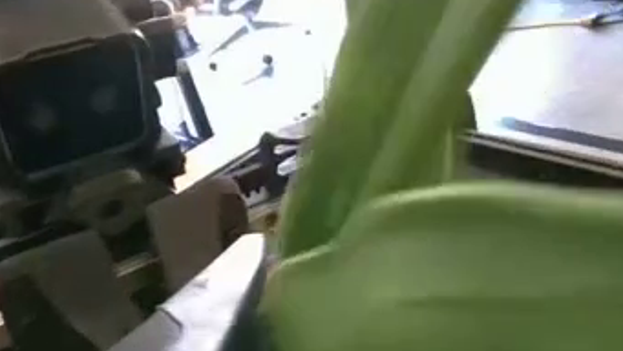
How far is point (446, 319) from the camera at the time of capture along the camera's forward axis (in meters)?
0.071

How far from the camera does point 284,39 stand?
3598 millimetres

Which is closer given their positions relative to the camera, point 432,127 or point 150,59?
point 432,127

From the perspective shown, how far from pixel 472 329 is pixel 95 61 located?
0.431ft

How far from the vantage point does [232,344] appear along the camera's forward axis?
0.220 feet

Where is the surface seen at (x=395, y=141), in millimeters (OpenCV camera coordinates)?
(12, -5, 87)

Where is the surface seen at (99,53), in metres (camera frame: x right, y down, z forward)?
(-0.059, -0.034, 0.162)

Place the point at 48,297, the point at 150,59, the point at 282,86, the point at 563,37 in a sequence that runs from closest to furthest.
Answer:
the point at 48,297
the point at 150,59
the point at 563,37
the point at 282,86

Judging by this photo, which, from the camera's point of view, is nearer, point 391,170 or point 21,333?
point 391,170

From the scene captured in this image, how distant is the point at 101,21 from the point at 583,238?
0.146 metres

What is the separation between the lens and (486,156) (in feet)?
1.896

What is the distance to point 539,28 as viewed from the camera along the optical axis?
2.999 metres

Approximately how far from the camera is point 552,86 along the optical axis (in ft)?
8.092

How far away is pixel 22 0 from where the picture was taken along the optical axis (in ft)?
0.575

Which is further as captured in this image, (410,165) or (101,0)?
(101,0)

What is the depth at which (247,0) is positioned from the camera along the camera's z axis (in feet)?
11.580

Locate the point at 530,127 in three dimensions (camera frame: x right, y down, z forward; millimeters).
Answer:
(823, -183, 2249)

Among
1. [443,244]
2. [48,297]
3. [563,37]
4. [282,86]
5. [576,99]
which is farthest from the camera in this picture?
[282,86]

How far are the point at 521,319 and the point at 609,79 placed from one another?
262.1 cm

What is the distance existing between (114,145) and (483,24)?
12.8 cm

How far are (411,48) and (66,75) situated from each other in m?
0.111

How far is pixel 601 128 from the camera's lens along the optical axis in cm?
211.5

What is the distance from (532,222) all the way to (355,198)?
0.093 feet
